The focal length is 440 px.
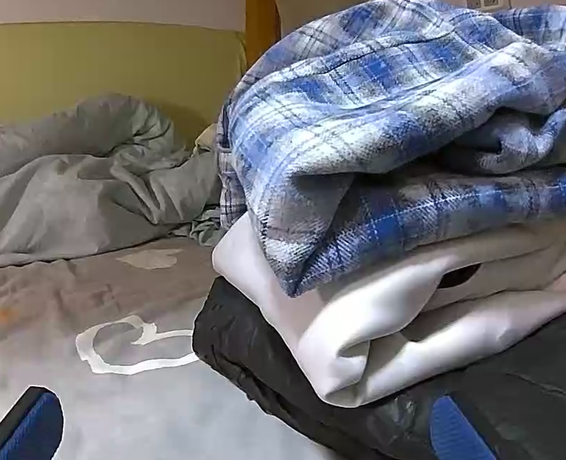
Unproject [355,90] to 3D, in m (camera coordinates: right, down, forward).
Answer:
(0.039, -0.075, 0.223)

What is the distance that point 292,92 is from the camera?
0.215m

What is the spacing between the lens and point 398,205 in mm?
155

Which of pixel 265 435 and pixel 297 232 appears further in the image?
pixel 265 435

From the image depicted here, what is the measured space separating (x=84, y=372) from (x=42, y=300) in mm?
217

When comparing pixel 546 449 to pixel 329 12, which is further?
pixel 329 12

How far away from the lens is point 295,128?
0.563 feet

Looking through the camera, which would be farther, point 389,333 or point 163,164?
point 163,164

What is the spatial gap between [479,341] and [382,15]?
0.227 meters

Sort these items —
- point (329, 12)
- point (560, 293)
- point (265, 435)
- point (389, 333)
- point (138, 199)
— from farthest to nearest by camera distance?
point (329, 12)
point (138, 199)
point (265, 435)
point (560, 293)
point (389, 333)

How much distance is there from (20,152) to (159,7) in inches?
26.61

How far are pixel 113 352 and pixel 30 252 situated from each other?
0.431 meters

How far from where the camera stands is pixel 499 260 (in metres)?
0.176

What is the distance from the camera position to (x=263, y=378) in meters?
0.233

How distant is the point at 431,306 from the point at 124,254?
2.035 ft

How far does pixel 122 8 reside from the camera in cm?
106.8

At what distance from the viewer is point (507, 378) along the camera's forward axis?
0.524 feet

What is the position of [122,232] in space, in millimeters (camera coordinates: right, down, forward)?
(-286, 2, 742)

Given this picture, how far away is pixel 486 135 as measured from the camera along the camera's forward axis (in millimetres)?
149

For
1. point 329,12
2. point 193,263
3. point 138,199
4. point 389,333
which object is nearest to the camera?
point 389,333

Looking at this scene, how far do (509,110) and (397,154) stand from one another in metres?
0.054

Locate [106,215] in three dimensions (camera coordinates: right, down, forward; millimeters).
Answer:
(-307, -29, 721)

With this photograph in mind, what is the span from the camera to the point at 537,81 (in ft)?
0.481
